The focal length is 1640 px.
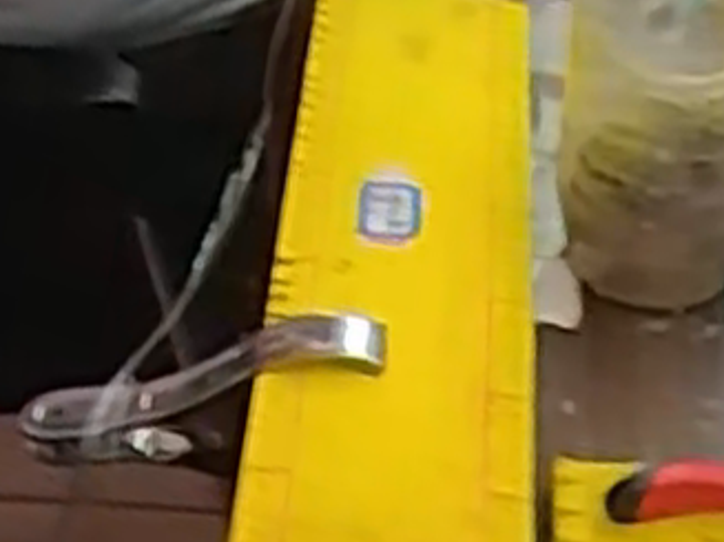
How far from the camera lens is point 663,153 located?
0.50 meters

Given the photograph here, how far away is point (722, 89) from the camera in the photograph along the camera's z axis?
0.48 m

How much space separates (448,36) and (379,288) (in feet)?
0.48

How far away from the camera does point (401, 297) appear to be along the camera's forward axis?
0.52 m

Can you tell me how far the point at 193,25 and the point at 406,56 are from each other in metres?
0.24

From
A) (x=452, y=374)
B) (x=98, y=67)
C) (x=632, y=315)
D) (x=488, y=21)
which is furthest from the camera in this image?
(x=98, y=67)

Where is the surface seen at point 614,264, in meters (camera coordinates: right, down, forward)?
(0.082, -0.002, 0.538)

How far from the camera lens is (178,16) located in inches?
32.77

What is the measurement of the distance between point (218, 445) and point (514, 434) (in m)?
0.10

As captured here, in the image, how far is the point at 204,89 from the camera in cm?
86.4

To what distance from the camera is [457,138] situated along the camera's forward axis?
0.59m

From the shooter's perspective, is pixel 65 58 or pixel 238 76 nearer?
pixel 65 58

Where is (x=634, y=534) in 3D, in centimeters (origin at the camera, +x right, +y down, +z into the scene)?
(7.5, 7.3, 45.5)

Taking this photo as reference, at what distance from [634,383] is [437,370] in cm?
7.2

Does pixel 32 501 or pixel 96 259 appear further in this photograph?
pixel 32 501

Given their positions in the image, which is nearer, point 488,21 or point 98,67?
point 488,21

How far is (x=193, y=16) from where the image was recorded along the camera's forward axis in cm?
83.5

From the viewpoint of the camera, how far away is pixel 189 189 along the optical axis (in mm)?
731

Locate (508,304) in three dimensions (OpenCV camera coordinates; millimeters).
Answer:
(46, 10, 517)

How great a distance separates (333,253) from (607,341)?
0.10 meters

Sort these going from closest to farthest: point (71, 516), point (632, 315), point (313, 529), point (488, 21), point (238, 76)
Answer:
point (313, 529)
point (632, 315)
point (488, 21)
point (238, 76)
point (71, 516)

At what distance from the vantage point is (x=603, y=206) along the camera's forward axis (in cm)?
53.2

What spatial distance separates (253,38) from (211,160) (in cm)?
14.9
